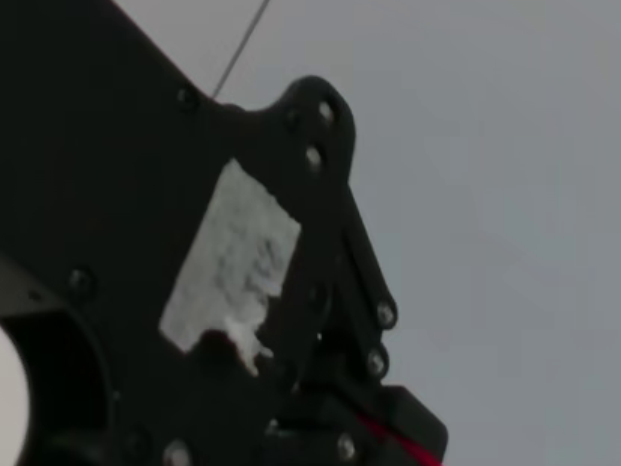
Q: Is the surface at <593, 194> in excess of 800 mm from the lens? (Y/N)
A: N.
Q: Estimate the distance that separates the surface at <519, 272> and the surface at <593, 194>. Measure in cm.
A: 4.2
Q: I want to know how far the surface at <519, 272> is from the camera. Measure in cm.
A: 37.7
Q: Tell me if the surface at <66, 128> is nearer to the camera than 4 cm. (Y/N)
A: N.
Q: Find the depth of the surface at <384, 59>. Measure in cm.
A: 42.7
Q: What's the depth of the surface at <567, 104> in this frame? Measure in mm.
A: 376
